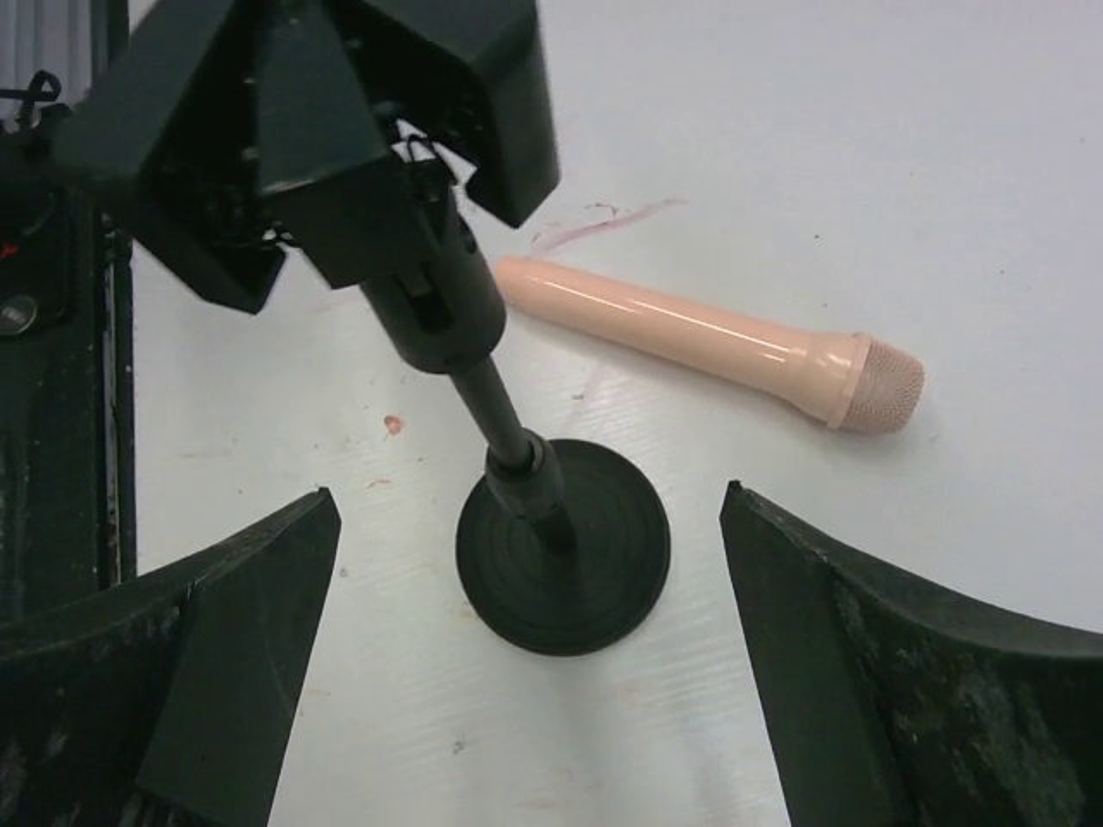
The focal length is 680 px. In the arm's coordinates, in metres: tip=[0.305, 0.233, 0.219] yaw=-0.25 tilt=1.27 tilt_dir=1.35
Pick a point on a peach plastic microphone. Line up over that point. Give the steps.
Peach plastic microphone: at (848, 379)
Where the gripper would land: (583, 612)
Error right in the picture ≈ 0.130 m
Error up in the picture ≈ 0.099 m
Picture right, in the arm's axes = (cos(yaw), sin(yaw)) = (cos(-0.25), sin(-0.25)) = (0.969, -0.247)
Picture up, in the arm's axes = (-sin(yaw), cos(yaw)) = (0.247, 0.969)
Move = error right * picture right + error up * picture up = 0.130 * (0.969, -0.247) + 0.099 * (0.247, 0.969) = (0.150, 0.064) m
New position = tip + move = (0.305, 0.233) + (0.150, 0.064) = (0.455, 0.297) m
Length of the move = sqrt(0.150^2 + 0.064^2) = 0.163 m
Lined up before moving (within 0.02 m)? 0.163 >= 0.02, so no
